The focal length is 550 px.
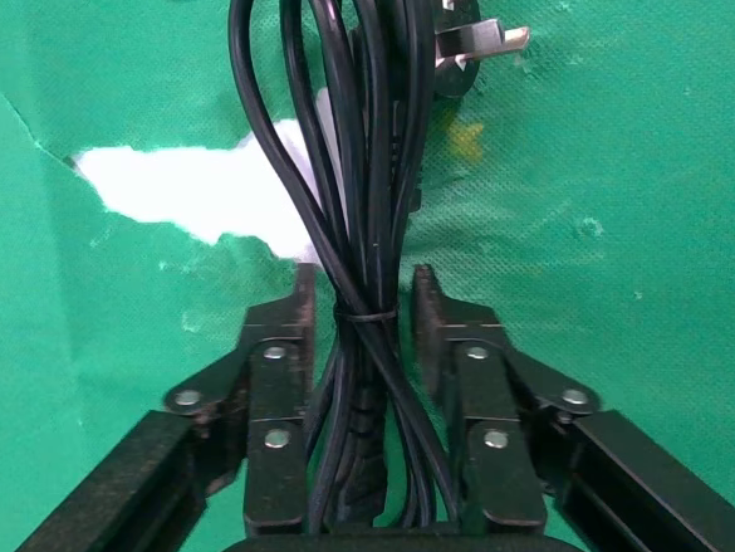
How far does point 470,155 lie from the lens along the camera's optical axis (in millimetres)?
172

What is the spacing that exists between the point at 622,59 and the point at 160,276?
0.167 metres

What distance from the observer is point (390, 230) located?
14.8 centimetres

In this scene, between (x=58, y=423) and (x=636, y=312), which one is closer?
(x=636, y=312)

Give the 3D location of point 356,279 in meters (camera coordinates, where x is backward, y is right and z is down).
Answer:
(-0.153, -0.003, 0.001)

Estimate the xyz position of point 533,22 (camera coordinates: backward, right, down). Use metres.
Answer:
(-0.162, 0.048, -0.074)

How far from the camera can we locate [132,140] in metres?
0.190

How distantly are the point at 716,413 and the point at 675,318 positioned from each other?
3.4 centimetres

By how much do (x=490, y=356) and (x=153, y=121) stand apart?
0.141 meters

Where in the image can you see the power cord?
(362, 159)

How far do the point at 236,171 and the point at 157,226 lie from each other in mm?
38

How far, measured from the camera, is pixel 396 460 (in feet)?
0.634

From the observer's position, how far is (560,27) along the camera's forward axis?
162 mm

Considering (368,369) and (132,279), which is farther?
(132,279)

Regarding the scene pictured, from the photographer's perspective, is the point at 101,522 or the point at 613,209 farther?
the point at 613,209

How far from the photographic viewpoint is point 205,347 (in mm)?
203

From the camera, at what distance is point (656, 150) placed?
164 mm

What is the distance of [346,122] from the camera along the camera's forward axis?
0.462 ft
